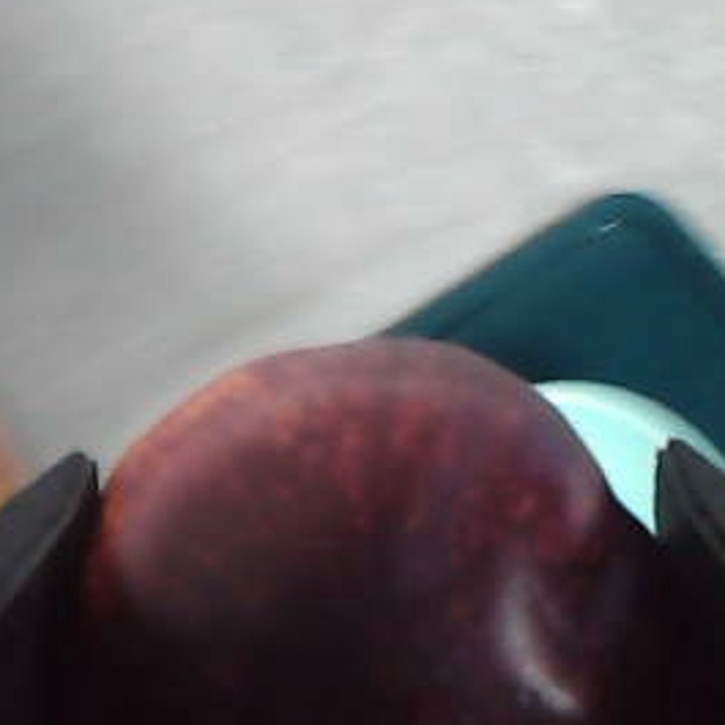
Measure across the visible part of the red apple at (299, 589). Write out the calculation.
Actual size ≈ 4.8 cm
Opposite edges: (83, 589), (666, 589)
Size in pixels = 666 - 83 = 583 px
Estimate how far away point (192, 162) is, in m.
0.51
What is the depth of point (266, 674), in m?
0.09
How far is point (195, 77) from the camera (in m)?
0.52
